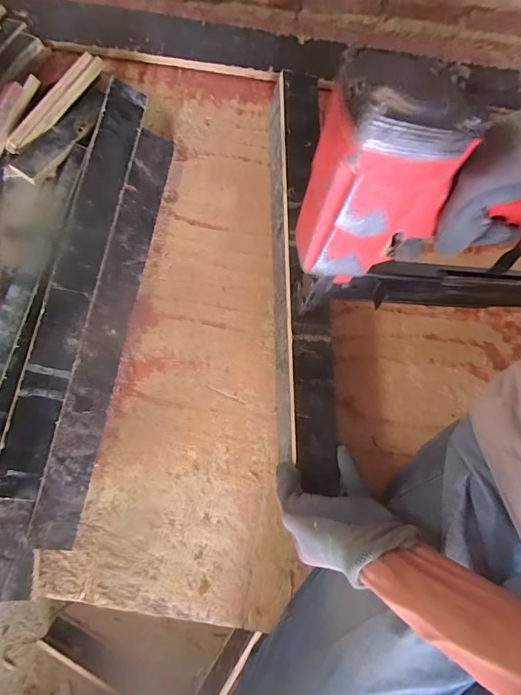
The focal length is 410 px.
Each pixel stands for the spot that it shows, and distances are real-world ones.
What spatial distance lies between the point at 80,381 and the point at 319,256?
30.2 cm

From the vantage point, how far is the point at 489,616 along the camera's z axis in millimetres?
270

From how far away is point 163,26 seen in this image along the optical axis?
58.0 centimetres

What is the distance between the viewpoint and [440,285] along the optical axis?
1.392 ft

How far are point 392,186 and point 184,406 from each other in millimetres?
330

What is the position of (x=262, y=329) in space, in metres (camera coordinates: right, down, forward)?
(0.003, -0.022, 0.508)

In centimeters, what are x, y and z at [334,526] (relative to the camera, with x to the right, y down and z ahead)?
(5.9, 14.4, 33.3)

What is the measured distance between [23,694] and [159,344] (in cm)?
103.1

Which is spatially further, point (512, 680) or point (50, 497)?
point (50, 497)

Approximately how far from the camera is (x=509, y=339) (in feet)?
1.692

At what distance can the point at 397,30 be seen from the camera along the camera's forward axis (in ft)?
2.105

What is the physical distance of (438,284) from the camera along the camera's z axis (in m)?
0.422

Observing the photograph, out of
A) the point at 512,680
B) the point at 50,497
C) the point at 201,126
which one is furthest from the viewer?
the point at 201,126

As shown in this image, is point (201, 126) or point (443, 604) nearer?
point (443, 604)

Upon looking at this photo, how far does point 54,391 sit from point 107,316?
3.96 inches

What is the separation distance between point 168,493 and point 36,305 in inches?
10.00

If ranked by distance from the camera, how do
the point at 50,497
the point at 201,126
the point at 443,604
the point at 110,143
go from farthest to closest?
the point at 201,126
the point at 110,143
the point at 50,497
the point at 443,604

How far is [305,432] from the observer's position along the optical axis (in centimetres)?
42.6

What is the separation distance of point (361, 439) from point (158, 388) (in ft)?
0.803

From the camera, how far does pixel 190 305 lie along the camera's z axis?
1.672 feet

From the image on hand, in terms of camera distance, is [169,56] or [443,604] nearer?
[443,604]

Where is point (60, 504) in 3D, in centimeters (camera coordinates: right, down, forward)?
(-21.2, 16.6, 43.9)

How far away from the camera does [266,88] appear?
584 mm
